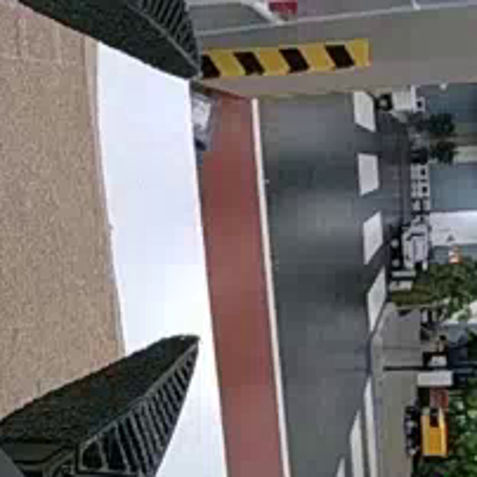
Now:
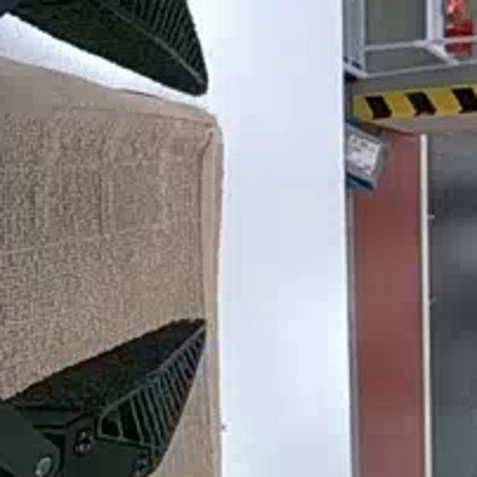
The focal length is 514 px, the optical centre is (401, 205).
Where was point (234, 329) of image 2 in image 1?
[110, 161]
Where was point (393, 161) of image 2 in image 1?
[225, 123]
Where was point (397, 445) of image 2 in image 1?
[250, 402]
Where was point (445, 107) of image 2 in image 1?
[273, 67]
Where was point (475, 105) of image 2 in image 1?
[302, 65]
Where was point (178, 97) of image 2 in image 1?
out of view
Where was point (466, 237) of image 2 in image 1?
[303, 203]
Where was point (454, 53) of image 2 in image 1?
[278, 12]
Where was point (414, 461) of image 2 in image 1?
[268, 417]
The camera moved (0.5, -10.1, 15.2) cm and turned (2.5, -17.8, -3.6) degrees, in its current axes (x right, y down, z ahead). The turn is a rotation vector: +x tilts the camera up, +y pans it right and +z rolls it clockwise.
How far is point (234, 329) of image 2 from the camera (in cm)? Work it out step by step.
In image 1: (110, 161)
Lens distortion: small
Corrected for the turn = (110, 161) rotated by (-2.5, 17.8, 3.6) degrees = (297, 176)
Disparity in y = 176 - 329 = -153 px
Pixels from centre = 176 - 205 = -29 px
Depth = (focal length · move down - pixels from centre · move ahead) / disparity = (514 · (-10.1) - (-29) · 15.2) / (-153) = (-5191.4 - (-440.8)) / (-153) = -4750.6 / (-153) = 31.0 cm
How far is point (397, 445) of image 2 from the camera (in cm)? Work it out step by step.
In image 1: (250, 402)
Lens distortion: small
Corrected for the turn = (250, 402) rotated by (-2.5, 17.8, 3.6) degrees = (400, 414)
Disparity in y = 414 - 445 = -31 px
Pixels from centre = 414 - 205 = 209 px
Depth = (focal length · move down - pixels from centre · move ahead) / disparity = (514 · (-10.1) - 209 · 15.2) / (-31) = (-5191.4 - 3176.8) / (-31) = -8368.2 / (-31) = 269.9 cm
